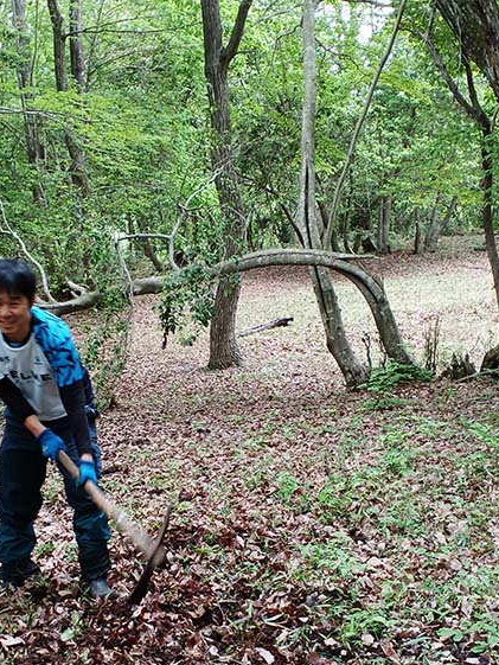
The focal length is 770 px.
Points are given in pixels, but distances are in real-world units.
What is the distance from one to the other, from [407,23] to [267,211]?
3221mm

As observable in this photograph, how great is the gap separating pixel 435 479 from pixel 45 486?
327 centimetres

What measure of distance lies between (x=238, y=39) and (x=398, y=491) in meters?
8.71

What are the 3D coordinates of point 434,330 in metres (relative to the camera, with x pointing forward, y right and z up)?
(10.95, 2.54, 0.00)

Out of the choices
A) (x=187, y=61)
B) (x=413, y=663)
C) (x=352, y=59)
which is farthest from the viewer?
(x=187, y=61)

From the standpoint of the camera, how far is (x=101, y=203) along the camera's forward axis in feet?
48.9

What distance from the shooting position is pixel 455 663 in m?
3.50

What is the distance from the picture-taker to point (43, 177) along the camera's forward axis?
15524 mm

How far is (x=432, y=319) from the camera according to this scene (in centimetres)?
1673

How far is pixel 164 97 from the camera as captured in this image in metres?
19.0

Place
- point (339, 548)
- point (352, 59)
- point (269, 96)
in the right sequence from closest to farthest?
point (339, 548) < point (352, 59) < point (269, 96)

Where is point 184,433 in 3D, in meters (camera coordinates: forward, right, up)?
(8.67, -0.74, -1.15)

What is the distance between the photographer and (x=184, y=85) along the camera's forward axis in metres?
19.1

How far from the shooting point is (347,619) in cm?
391

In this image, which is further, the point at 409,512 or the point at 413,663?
the point at 409,512

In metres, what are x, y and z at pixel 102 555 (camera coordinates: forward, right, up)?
(4.25, -0.84, -1.28)

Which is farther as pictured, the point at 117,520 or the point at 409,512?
the point at 409,512

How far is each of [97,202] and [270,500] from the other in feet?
32.7

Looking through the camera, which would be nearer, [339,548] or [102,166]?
[339,548]

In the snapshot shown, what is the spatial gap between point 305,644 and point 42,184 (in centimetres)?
1321

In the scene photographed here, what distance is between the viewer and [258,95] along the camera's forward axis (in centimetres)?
1591

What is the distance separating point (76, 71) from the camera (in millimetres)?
17668

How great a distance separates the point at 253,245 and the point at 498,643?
386 inches
